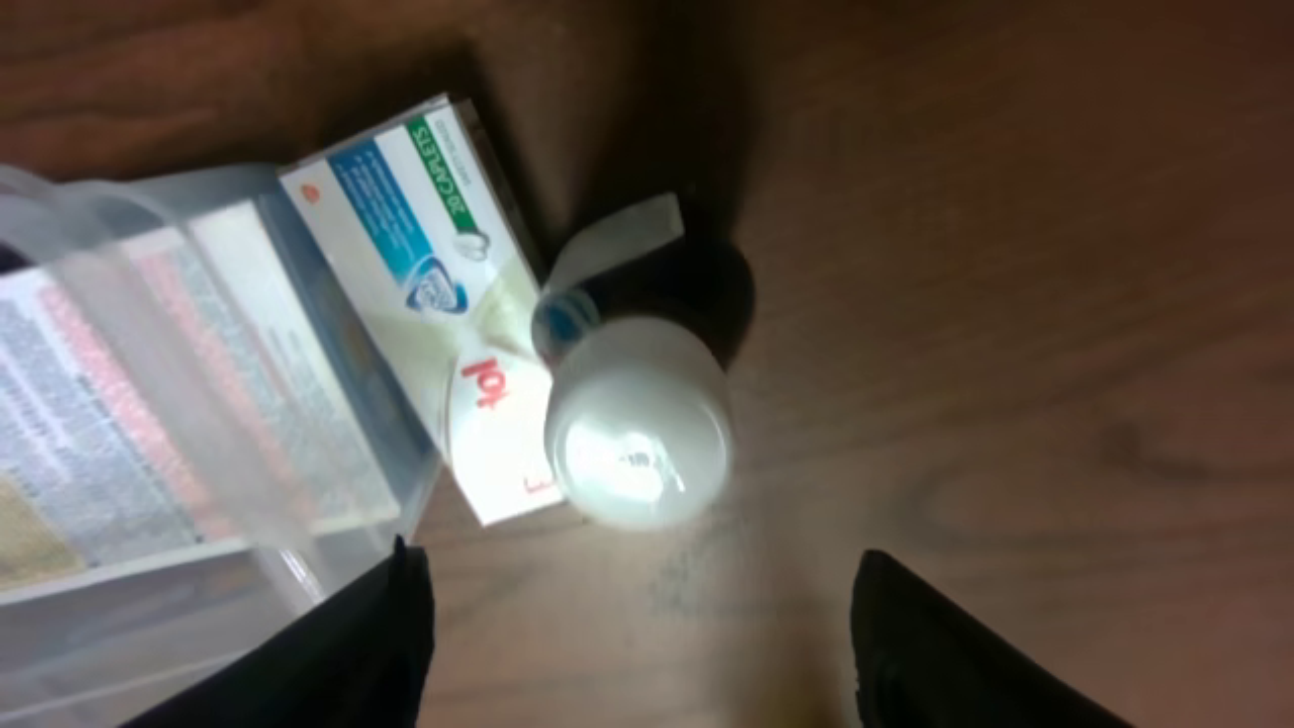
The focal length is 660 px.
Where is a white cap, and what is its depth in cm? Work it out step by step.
Position in the image: (639, 423)
Endpoints: (637, 318), (637, 528)
Size in the image = 528 − 318 = 210 px
Physical size ≈ 3.4 cm
Distance from the camera = focal length × physical size / size in the image = 660 × 3.4 / 210 = 10.7 cm
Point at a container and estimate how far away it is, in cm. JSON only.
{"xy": [223, 464], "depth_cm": 20.0}
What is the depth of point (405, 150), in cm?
15.9
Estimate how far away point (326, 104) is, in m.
0.181
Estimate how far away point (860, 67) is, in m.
0.176
